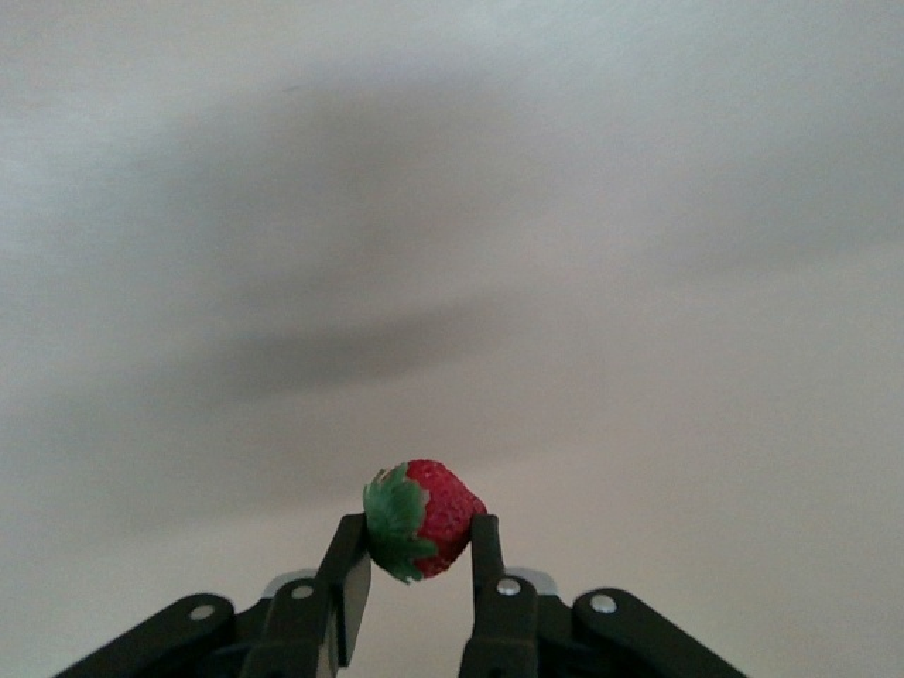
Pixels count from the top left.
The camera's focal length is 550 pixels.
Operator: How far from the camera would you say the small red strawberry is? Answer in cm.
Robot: Approx. 14.4 cm
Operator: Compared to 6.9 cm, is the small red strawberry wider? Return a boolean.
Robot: False
